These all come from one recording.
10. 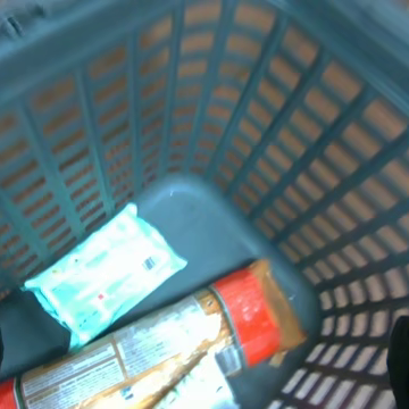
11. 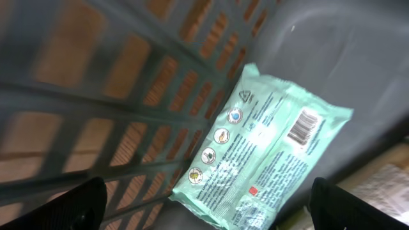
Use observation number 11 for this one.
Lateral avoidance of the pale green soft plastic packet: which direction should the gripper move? Left.
